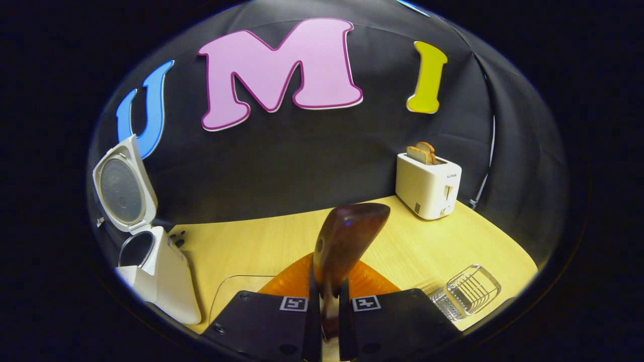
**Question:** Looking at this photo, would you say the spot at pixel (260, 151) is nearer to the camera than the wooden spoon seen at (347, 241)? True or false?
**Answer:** False.

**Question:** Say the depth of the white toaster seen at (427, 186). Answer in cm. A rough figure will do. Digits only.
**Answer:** 36

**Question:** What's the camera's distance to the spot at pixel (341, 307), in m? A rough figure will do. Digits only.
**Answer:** 0.06

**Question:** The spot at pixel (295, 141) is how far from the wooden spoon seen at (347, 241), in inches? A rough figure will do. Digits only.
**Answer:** 14

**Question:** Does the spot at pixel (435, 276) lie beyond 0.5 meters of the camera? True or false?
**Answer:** False.

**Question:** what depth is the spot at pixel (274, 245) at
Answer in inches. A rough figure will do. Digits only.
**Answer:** 16

